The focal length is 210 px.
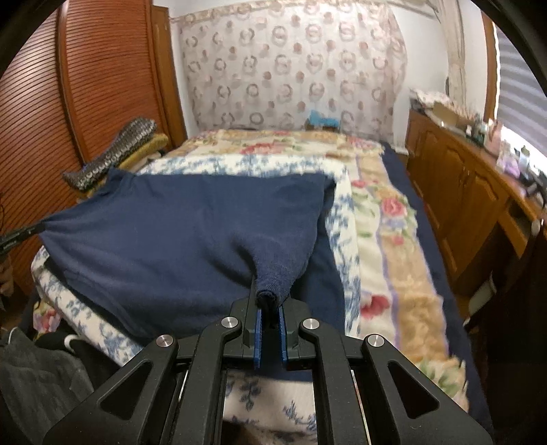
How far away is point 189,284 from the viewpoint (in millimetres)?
196

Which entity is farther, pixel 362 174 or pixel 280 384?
pixel 362 174

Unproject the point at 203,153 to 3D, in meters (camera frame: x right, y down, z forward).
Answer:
(-0.397, -0.460, 1.219)

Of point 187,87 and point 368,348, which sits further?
point 187,87

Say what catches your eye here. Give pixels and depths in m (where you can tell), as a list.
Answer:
- rose-patterned blanket (393,240): 0.598 m
- wooden cabinet (462,192)

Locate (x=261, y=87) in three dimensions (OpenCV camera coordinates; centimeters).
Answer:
(-5.9, -140.5, 178.7)

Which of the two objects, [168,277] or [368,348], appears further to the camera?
[168,277]

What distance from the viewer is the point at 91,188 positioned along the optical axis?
14.67 inches

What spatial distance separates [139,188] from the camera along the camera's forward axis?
0.383 meters

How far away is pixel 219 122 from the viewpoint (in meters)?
2.135

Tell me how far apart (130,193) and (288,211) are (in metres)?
0.339

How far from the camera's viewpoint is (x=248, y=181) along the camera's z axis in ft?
1.110

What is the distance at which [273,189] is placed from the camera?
308 millimetres

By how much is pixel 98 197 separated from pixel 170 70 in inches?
84.45

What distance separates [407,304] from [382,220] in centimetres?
33.9

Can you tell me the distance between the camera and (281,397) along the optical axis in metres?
0.129

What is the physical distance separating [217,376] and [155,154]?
0.644 meters

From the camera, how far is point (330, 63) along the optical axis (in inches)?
57.60
